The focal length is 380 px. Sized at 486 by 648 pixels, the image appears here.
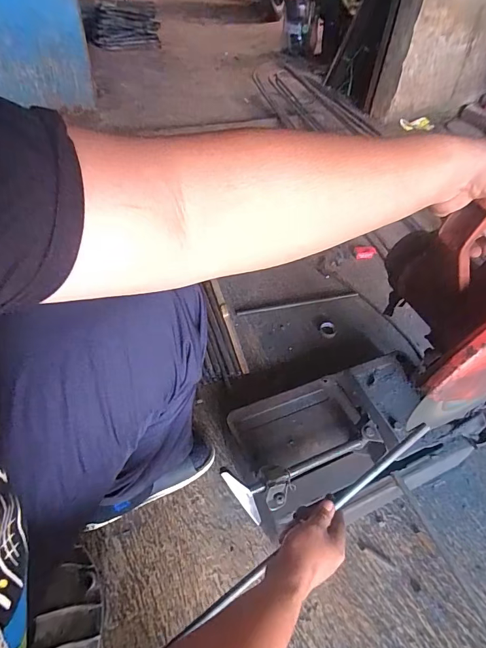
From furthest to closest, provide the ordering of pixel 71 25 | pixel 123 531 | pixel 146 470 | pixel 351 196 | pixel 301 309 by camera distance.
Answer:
pixel 71 25, pixel 301 309, pixel 123 531, pixel 146 470, pixel 351 196

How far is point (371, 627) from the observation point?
0.56 meters

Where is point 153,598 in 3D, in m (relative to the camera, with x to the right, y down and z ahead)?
(-0.139, 0.427, 0.577)

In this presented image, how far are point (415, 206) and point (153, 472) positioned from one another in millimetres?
501

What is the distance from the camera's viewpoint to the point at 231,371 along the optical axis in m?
0.84

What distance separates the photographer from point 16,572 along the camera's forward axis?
0.23 metres

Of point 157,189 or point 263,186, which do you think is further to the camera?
point 263,186

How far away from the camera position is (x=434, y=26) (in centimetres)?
153.9

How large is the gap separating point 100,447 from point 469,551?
0.67 m

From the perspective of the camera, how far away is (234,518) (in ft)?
2.17

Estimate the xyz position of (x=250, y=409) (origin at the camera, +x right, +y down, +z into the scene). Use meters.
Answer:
(0.017, 0.165, 0.727)

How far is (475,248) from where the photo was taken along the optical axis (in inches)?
15.40

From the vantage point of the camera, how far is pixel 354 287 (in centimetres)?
107.3

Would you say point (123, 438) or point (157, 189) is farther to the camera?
point (123, 438)

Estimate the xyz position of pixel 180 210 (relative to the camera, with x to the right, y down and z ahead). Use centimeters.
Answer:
(-3.7, -6.8, 23.8)

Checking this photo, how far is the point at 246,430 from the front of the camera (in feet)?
2.29

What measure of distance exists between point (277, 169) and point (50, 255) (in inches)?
5.73

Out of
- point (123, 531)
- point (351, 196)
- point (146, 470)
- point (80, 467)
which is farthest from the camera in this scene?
point (123, 531)

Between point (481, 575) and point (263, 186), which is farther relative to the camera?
point (481, 575)

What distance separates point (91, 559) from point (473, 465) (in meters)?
0.74

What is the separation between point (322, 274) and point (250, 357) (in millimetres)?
363

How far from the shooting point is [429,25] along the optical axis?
5.000ft

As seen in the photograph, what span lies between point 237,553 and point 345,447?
0.839 feet
